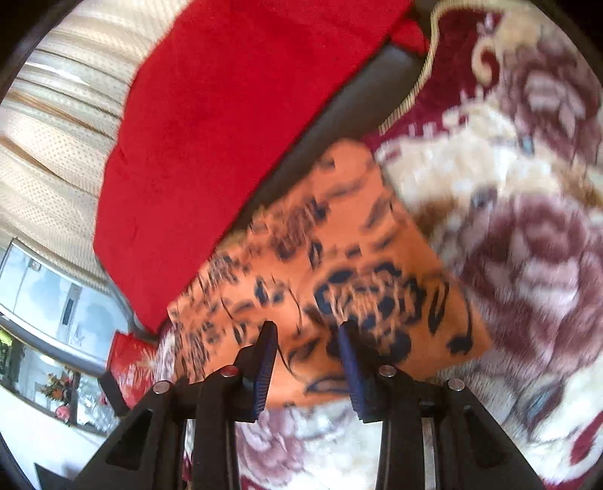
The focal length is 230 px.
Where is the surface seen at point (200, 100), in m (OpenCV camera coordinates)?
(-0.220, -0.345, 0.359)

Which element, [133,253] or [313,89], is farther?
[133,253]

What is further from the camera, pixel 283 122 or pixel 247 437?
pixel 283 122

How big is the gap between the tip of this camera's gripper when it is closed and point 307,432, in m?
0.09

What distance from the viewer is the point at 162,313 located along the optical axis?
741mm

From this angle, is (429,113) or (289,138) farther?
(289,138)

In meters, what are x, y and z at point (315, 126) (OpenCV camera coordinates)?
(0.016, -0.229, 0.332)

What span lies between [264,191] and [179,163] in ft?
0.80

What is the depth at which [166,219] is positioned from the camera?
539 millimetres

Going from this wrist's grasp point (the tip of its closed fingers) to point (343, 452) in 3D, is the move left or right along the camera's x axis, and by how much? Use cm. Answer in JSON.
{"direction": "right", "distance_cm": 2.4}

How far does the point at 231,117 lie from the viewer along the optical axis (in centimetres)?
36.5

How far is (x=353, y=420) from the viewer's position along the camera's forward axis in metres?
0.12

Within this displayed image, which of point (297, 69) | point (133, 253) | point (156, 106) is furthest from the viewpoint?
point (133, 253)

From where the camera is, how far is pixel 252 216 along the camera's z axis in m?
0.45

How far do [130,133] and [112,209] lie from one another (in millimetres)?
287

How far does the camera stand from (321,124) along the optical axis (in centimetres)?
32.9

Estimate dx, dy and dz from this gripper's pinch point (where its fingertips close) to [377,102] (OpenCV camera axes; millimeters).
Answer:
(113, -293, 158)

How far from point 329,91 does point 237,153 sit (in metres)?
0.21

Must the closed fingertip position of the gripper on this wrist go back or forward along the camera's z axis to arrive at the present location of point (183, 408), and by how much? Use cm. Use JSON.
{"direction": "back", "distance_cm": 6.7}

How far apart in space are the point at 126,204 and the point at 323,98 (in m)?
0.65

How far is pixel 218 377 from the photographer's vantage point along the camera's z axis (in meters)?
0.07

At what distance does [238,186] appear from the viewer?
429 mm

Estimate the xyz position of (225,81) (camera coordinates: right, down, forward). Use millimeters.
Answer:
(-157, -358, 327)

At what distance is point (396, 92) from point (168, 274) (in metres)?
0.74

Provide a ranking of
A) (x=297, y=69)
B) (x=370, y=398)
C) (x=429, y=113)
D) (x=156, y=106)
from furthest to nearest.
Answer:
1. (x=156, y=106)
2. (x=297, y=69)
3. (x=429, y=113)
4. (x=370, y=398)

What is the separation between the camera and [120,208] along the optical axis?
0.57 meters

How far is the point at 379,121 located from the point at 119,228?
83.5 centimetres
